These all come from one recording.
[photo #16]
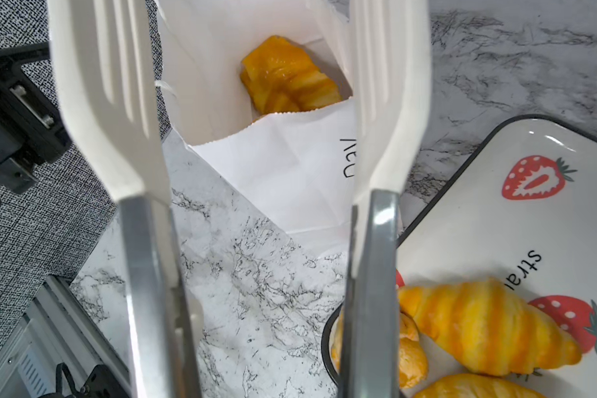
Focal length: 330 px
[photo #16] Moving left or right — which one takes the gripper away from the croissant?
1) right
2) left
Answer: 2
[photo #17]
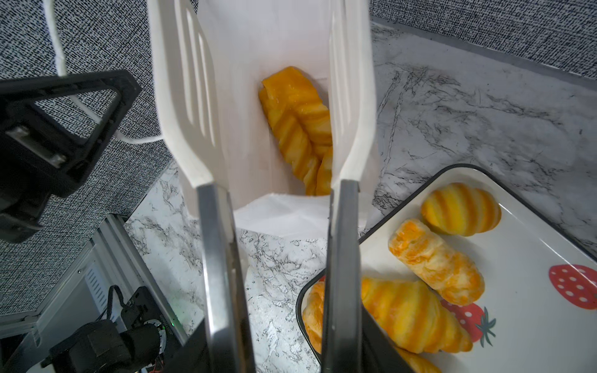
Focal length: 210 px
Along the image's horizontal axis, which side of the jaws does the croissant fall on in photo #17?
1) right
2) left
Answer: 1
